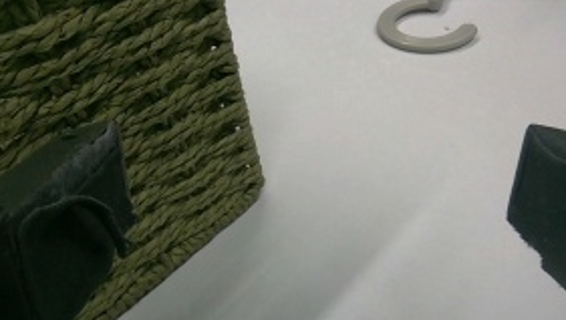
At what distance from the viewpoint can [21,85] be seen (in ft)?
0.35

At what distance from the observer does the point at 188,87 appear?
0.468 ft

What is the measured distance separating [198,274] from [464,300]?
9.7 centimetres

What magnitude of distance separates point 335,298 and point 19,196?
116 mm

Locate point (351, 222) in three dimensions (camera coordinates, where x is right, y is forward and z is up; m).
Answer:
(0.028, 0.179, -0.026)

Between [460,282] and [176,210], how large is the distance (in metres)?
0.10

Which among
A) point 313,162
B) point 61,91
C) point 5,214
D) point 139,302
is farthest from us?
point 313,162

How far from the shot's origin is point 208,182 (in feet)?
0.55

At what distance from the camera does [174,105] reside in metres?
0.14

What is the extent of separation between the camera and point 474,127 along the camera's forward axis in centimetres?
21.3

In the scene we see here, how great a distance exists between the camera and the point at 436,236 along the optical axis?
0.557 feet

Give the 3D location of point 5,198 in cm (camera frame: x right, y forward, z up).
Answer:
(-4.2, 6.5, -0.6)

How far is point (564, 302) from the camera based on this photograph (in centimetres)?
14.5

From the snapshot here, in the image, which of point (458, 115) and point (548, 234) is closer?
point (548, 234)

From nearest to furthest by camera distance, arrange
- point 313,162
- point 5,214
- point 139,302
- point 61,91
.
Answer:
point 5,214
point 61,91
point 139,302
point 313,162

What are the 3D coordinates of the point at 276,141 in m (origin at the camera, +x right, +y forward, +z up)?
(-0.003, 0.222, 0.009)

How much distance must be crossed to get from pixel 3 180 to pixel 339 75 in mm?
213

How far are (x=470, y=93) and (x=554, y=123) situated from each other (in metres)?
0.04

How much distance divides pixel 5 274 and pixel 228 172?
112 mm

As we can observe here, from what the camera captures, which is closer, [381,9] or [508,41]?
[508,41]

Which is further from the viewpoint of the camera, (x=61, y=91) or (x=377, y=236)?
(x=377, y=236)

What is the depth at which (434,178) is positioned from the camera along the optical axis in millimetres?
192

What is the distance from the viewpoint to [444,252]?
0.16 meters
